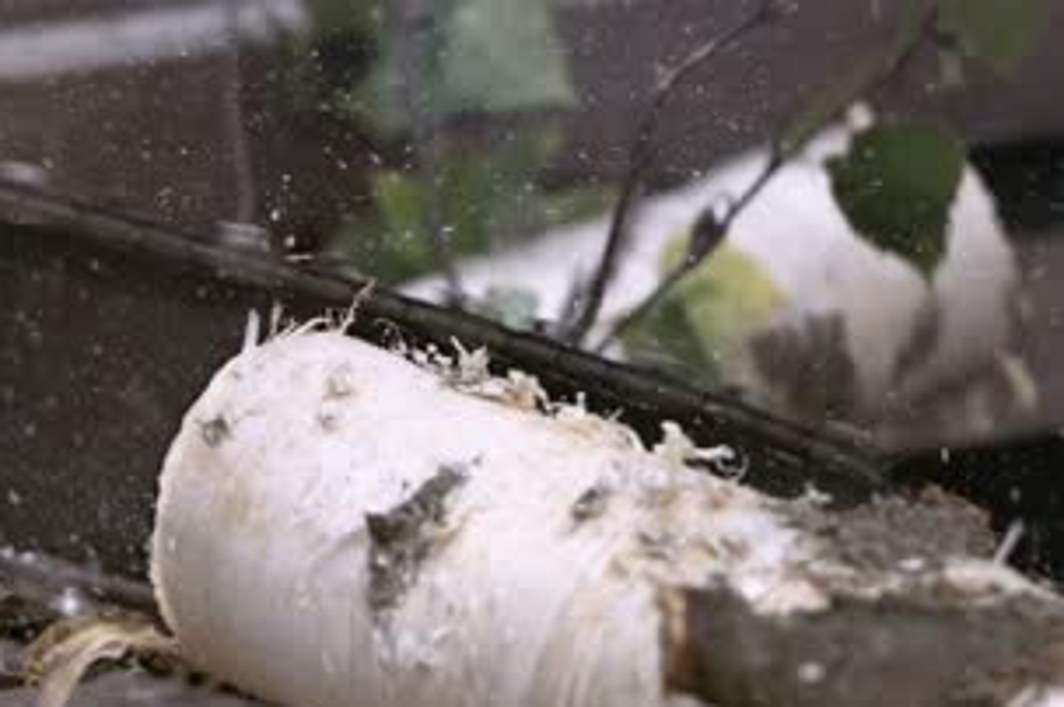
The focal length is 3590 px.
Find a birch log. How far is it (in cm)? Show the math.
Pixel: (806, 292)
Opposite edges: (407, 285), (1016, 334)
Apparent size = √((1016 − 407)² + (334 − 285)²) = 611 px
Actual size ≈ 23.0 cm
Depth = focal length × actual size ÷ apparent size = 3590 × 23.0 ÷ 611 = 135.1 cm
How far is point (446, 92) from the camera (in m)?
1.389
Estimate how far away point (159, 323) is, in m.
1.252
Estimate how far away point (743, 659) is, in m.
0.920
